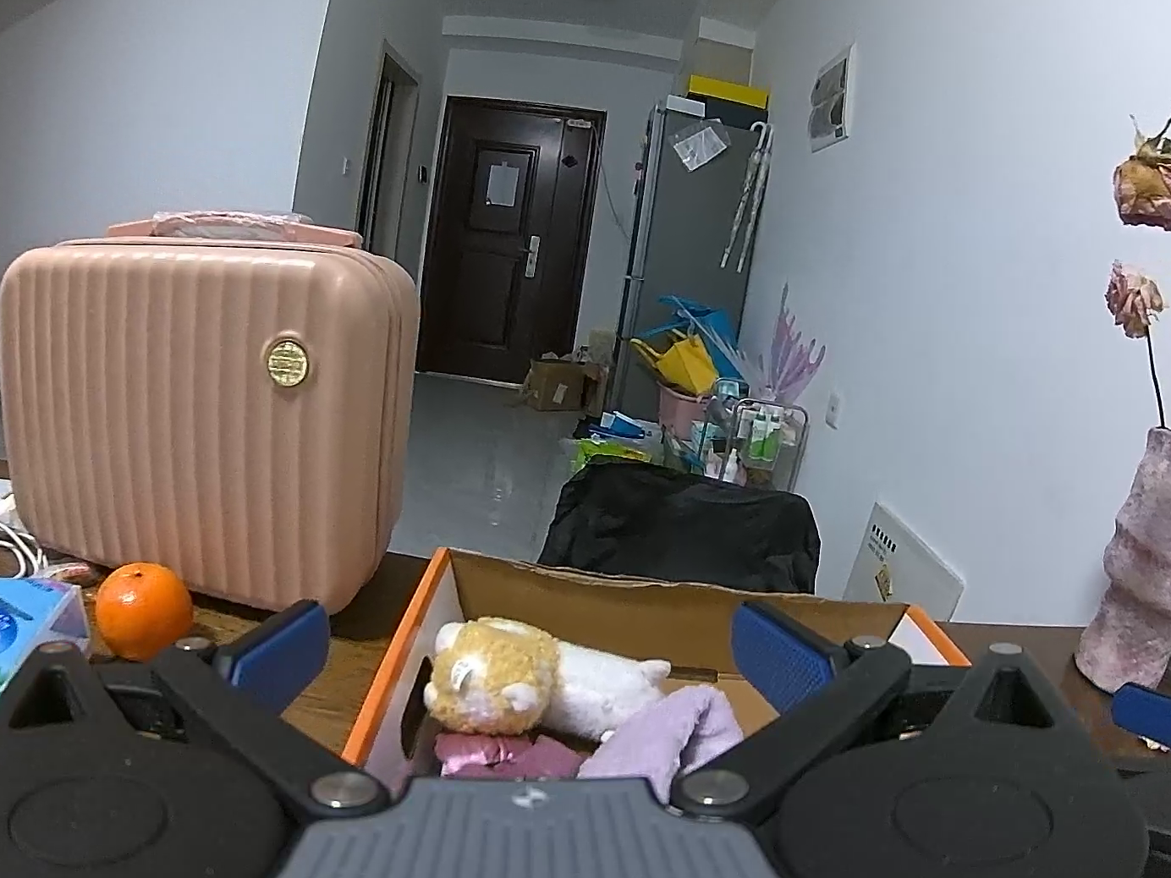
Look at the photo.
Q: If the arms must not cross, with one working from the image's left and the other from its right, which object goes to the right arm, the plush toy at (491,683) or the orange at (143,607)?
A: the plush toy
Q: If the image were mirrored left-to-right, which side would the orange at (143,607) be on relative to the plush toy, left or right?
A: right
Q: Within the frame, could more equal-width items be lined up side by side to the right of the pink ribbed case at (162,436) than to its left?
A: yes
